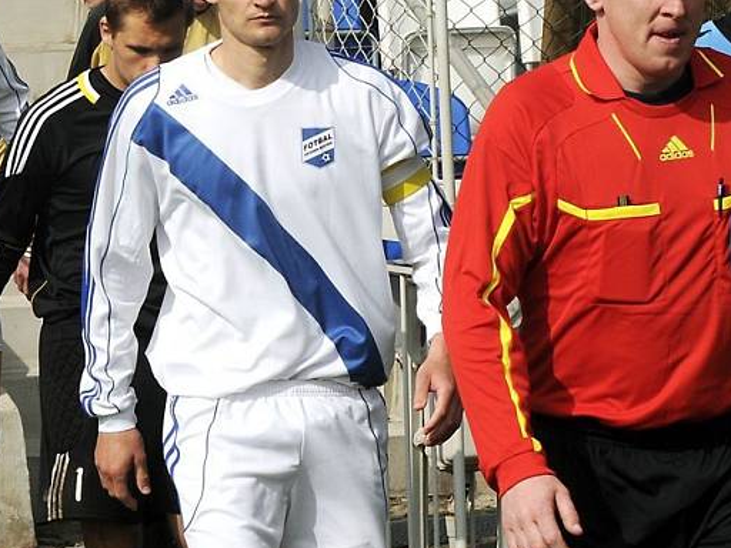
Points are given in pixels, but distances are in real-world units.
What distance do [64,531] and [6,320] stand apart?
2018 mm

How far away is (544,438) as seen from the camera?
8.99 meters

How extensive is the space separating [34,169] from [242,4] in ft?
7.76

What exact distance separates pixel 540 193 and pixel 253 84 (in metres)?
1.60

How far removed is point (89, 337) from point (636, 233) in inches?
88.0

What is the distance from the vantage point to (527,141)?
8739mm

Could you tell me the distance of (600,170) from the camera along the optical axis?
28.5ft

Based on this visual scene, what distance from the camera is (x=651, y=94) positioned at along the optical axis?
29.1 feet

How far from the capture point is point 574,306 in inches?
347

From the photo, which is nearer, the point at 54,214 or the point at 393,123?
the point at 393,123

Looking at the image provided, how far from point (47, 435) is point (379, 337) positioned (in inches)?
113

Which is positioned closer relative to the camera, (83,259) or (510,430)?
(510,430)

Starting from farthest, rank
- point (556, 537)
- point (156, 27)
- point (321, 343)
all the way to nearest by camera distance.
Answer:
point (156, 27) → point (321, 343) → point (556, 537)

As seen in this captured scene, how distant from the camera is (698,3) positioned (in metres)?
8.73

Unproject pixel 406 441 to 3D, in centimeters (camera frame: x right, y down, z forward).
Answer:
(13, 53, 1387)

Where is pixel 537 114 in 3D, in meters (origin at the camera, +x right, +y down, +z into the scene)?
(0.35, -0.32, 8.80)

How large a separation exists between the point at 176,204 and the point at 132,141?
0.18m

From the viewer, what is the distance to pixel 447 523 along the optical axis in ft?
47.8

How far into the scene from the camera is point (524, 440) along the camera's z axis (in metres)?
8.55

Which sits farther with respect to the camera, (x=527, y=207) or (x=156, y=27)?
(x=156, y=27)

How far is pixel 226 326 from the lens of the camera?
10.0 metres

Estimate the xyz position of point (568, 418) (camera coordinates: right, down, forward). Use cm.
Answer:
(42, 30, 894)

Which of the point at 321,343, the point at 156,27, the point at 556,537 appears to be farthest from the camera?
the point at 156,27
